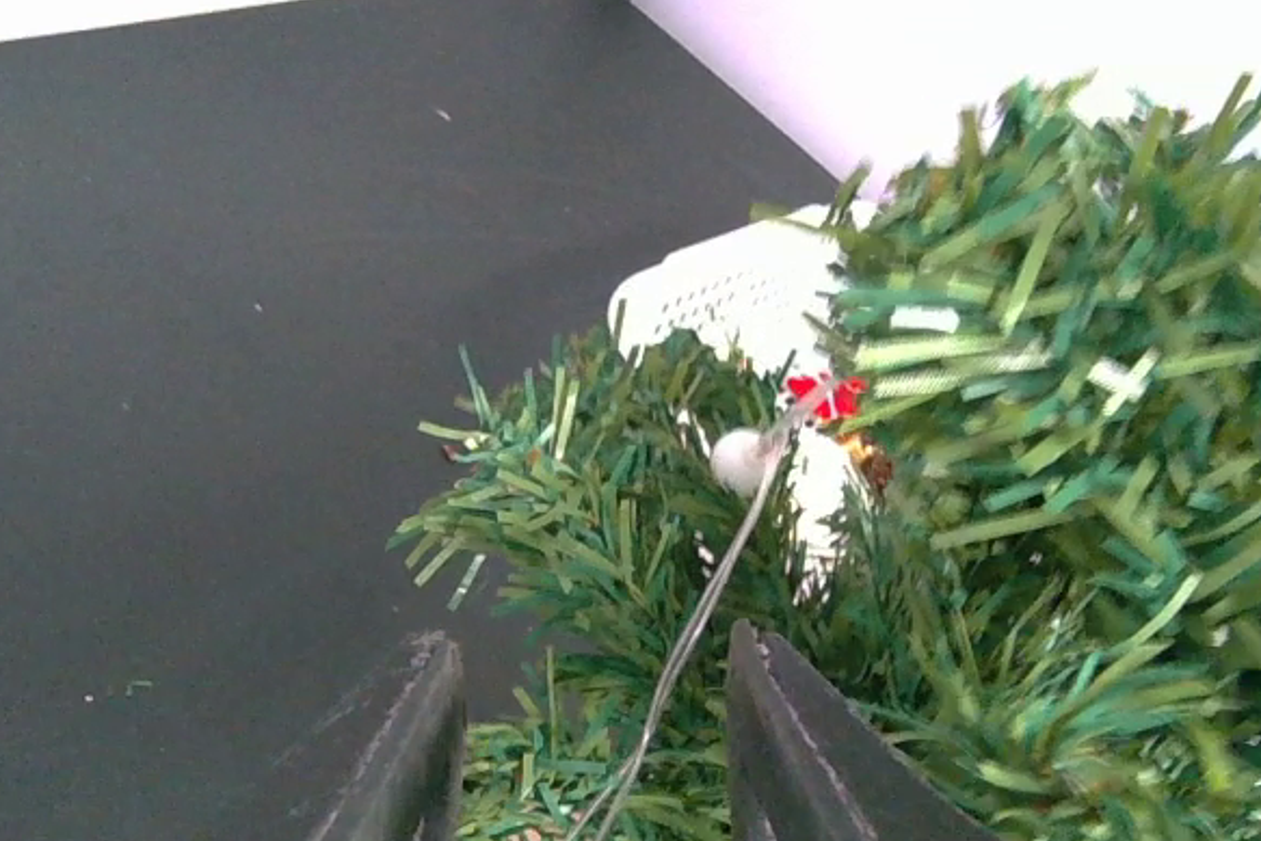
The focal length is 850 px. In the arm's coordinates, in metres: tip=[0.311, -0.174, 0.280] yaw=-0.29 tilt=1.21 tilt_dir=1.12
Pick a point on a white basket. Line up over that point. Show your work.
White basket: pixel (745, 288)
Where the gripper would land: below the image
Offset right in the image ≈ 0.158 m
Offset up in the image ≈ 0.318 m
Image right, in the arm's axes = (cos(yaw), sin(yaw)) = (cos(-0.29), sin(-0.29)) = (0.958, -0.286)
Image up, in the arm's axes = (-sin(yaw), cos(yaw)) = (0.286, 0.958)
Move = offset right × image right + offset up × image up = 0.158 × (0.958, -0.286) + 0.318 × (0.286, 0.958) = (0.242, 0.259) m
New position = tip + move = (0.311, -0.174) + (0.242, 0.259) = (0.553, 0.085) m
Length of the move = √(0.242² + 0.259²) = 0.354 m
Lined up to begin with (within 0.02 m)? 0.354 ≥ 0.02, so no
